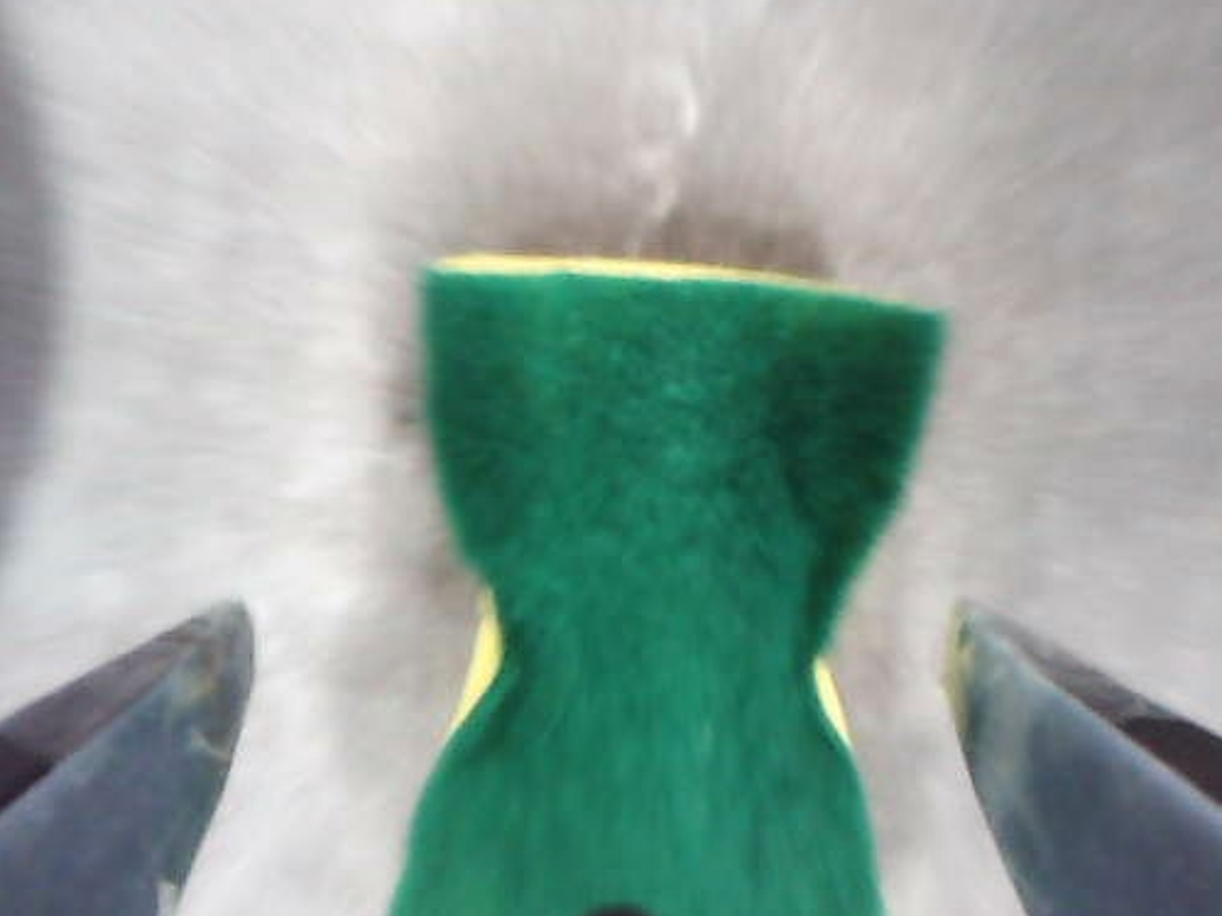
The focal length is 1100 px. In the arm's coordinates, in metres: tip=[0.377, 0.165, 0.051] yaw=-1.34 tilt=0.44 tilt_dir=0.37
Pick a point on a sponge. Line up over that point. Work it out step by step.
Sponge: pixel (672, 444)
Spot straight below the gripper: (605, 619)
Error right in the image ~ 0.008 m
Error up in the image ~ 0.023 m
Image right, in the arm's axes = (cos(yaw), sin(yaw)) = (cos(-1.34), sin(-1.34)) = (0.229, -0.973)
Image up, in the arm's axes = (-sin(yaw), cos(yaw)) = (0.973, 0.229)
Move = error right * image right + error up * image up = 0.008 * (0.229, -0.973) + 0.023 * (0.973, 0.229) = (0.024, -0.003) m
New position = tip + move = (0.377, 0.165) + (0.024, -0.003) = (0.401, 0.162) m
Distance to move = sqrt(0.024**2 + (-0.003)**2) = 0.024 m
Lined up before moving (within 0.02 m)? 0.024 >= 0.02, so no
